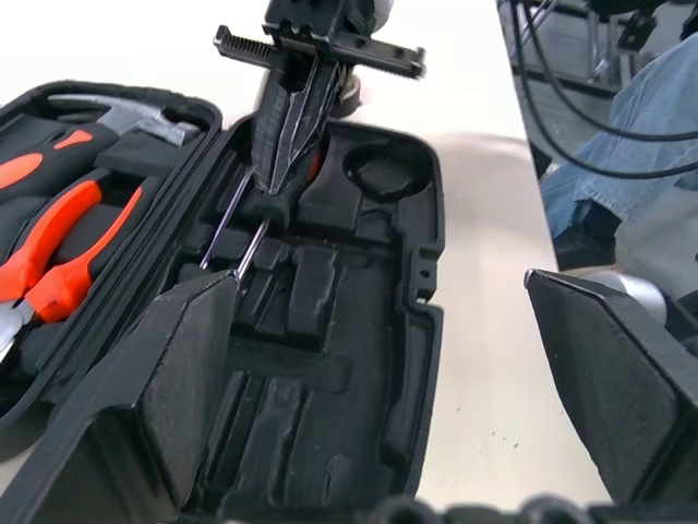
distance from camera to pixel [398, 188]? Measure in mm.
272 mm
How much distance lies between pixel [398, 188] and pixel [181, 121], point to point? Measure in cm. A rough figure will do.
16 cm
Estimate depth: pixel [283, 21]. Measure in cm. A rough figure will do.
20 cm
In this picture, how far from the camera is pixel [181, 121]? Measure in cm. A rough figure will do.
30 cm
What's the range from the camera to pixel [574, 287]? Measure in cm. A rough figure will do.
8 cm
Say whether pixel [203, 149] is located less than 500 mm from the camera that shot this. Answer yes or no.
yes
